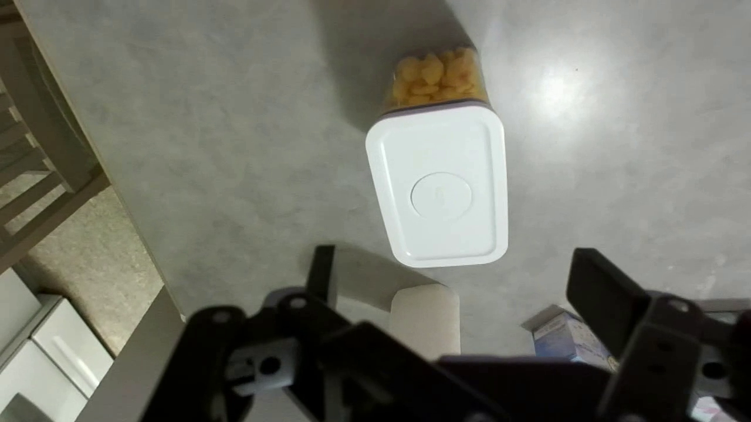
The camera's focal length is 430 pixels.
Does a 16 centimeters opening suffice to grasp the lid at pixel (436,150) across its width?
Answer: Yes
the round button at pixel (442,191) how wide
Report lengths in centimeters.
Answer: 5.0
